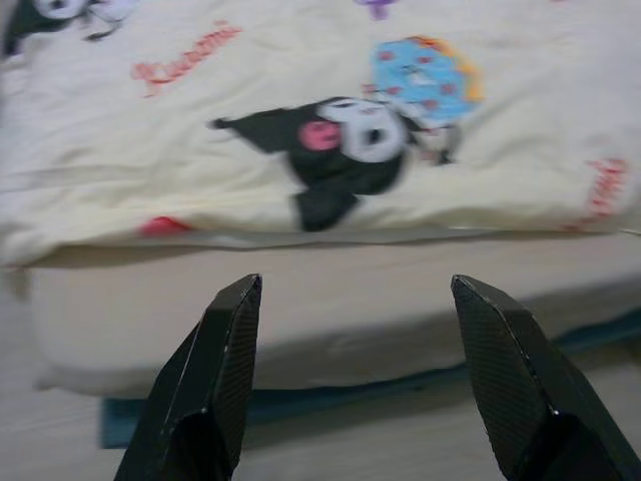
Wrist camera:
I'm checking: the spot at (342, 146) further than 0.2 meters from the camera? Yes
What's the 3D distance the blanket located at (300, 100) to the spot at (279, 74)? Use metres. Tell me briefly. approx 0.047 meters
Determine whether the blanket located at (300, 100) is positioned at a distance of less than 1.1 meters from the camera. Yes
